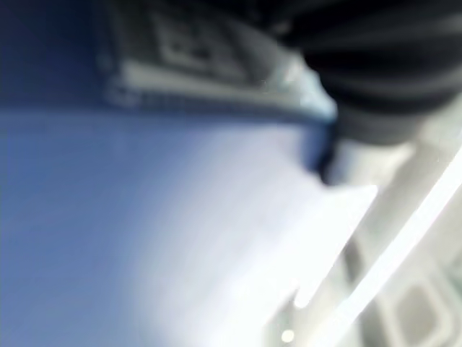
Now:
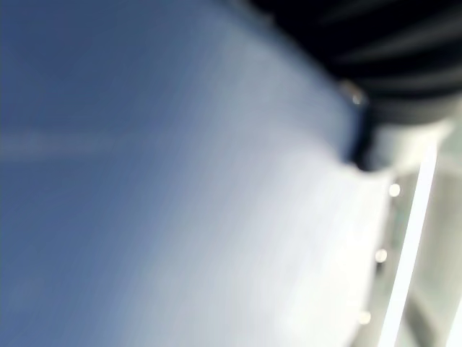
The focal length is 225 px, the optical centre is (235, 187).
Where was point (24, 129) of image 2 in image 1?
out of view
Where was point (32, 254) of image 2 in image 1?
out of view
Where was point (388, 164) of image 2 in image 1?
moved
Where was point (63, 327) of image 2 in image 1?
out of view
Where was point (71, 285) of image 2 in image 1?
out of view
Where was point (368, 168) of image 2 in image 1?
on the gripper
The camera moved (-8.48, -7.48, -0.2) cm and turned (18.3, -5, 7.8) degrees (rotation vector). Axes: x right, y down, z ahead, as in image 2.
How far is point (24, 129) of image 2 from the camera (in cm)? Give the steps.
Same point in image 1: out of view, so can't triangulate
Estimated depth: about 5.3 cm
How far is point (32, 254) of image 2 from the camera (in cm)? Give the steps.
Same point in image 1: out of view, so can't triangulate
Estimated depth: about 5.8 cm
